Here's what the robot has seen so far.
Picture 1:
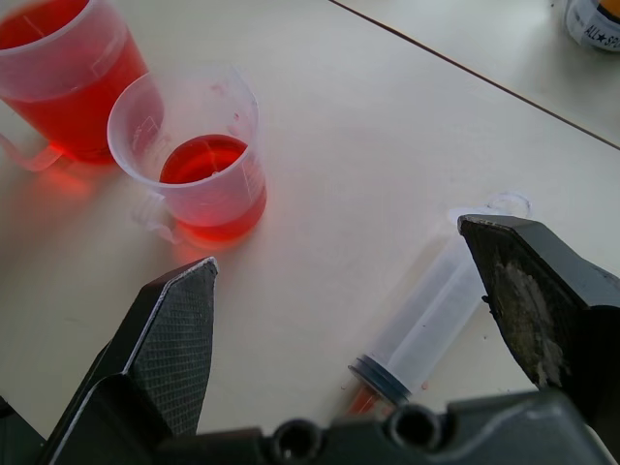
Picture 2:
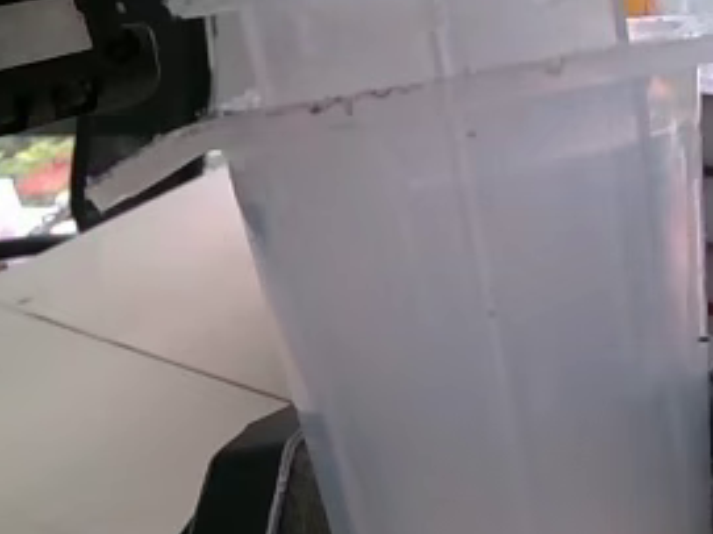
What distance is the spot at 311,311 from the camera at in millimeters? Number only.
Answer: 77
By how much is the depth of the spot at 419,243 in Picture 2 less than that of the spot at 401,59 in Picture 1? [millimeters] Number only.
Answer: 253
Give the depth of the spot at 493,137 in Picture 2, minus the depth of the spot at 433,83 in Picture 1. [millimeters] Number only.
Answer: -249
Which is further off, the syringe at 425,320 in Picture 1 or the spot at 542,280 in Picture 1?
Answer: syringe at 425,320 in Picture 1
